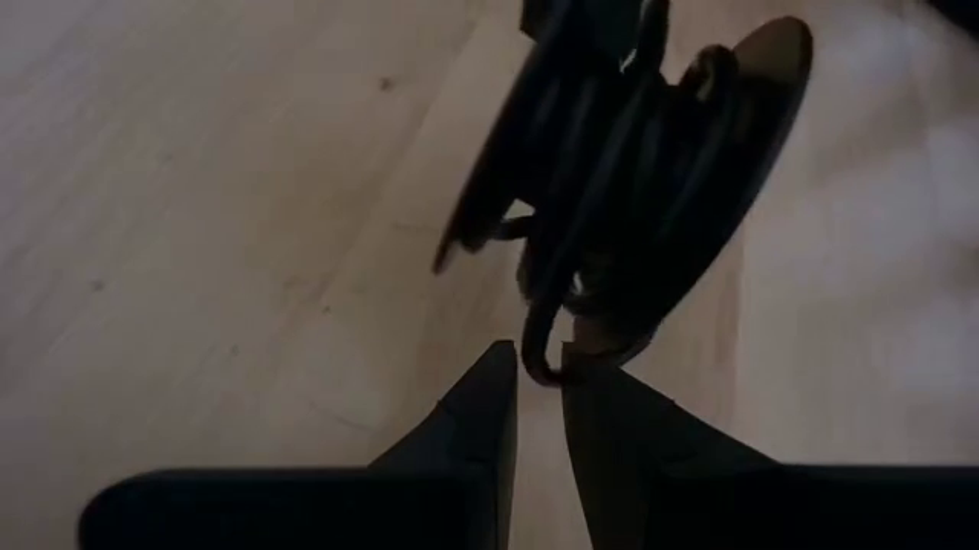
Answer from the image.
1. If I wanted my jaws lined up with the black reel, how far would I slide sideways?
1.3 centimetres to the right.
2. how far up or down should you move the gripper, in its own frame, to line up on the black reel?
4.7 centimetres up.
